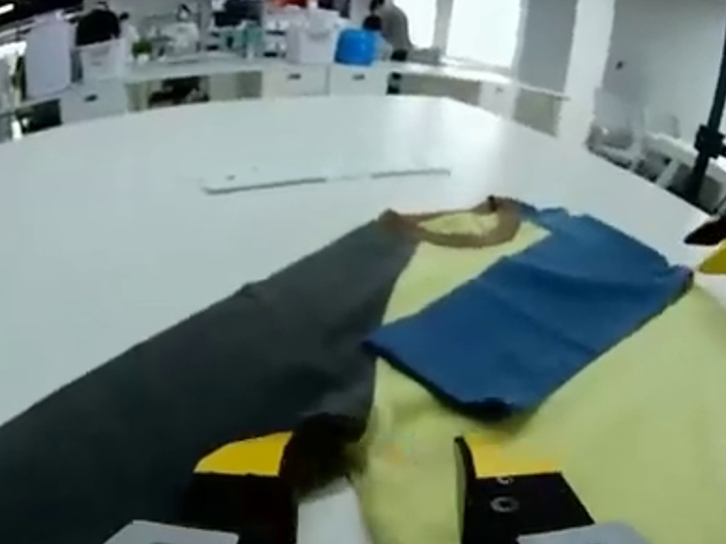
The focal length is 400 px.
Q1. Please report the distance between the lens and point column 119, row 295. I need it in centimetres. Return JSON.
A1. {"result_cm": 22.7}

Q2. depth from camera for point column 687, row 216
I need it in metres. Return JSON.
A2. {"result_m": 0.464}

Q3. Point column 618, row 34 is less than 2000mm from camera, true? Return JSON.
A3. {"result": false}

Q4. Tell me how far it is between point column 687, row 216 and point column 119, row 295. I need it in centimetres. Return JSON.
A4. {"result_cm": 71.4}

